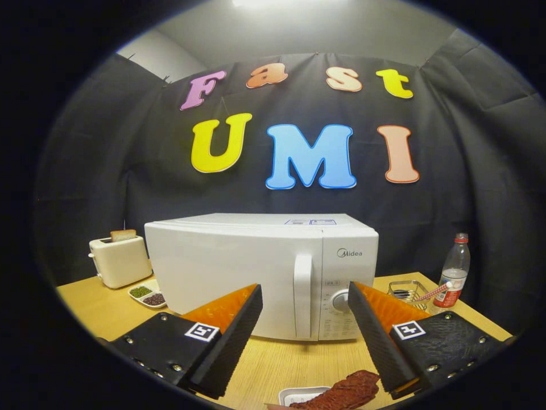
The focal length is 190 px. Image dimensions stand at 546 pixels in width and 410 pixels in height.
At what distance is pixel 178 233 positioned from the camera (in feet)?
0.849

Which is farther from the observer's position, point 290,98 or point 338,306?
point 290,98

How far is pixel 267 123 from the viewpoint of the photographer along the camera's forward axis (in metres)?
0.740

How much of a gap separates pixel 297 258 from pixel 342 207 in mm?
483

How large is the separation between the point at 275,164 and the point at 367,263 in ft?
1.908

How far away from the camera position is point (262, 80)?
0.791 m

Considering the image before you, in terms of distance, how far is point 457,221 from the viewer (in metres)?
0.473

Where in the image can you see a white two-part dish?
[147,295]

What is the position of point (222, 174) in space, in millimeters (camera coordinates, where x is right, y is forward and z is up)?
(-214, 755, 145)

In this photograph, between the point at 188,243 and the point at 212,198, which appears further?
the point at 212,198

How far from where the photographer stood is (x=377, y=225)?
597mm

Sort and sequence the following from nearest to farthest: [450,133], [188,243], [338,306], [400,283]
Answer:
[338,306] → [188,243] → [400,283] → [450,133]

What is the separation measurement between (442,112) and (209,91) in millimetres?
1277

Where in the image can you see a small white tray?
(297, 393)

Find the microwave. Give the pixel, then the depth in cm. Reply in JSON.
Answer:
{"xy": [256, 273], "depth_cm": 23.2}

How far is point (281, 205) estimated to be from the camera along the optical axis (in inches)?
27.10

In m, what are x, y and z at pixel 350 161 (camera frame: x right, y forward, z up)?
(0.287, 0.649, 0.195)

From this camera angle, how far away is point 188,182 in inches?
31.01

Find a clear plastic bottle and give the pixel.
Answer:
[454, 270]

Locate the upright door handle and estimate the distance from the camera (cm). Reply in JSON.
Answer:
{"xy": [303, 295], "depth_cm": 20.0}

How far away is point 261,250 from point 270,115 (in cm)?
72.8

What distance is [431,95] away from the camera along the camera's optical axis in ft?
1.791

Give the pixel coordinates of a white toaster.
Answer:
(120, 261)
